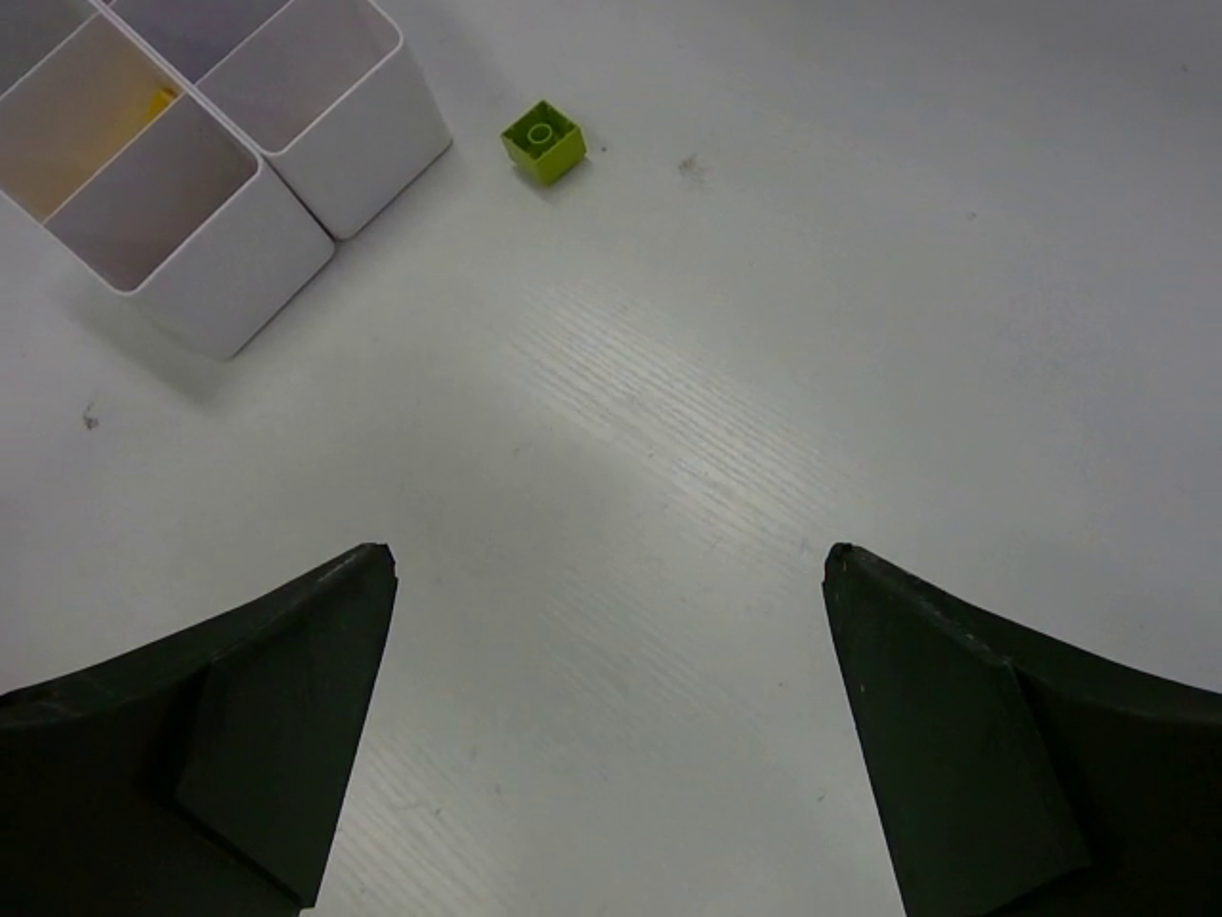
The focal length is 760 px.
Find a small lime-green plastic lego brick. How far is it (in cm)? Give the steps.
Pixel: (545, 142)
Edge pixels: (519, 165), (572, 121)
Span in the image = sqrt((572 - 519)^2 + (165 - 121)^2) = 69 px
True span: about 3.6 cm
Distance from the camera = focal length * true span / span in the image = 760 * 3.6 / 69 = 39.7 cm
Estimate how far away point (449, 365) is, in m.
0.380
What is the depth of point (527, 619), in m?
0.326
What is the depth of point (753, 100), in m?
0.405
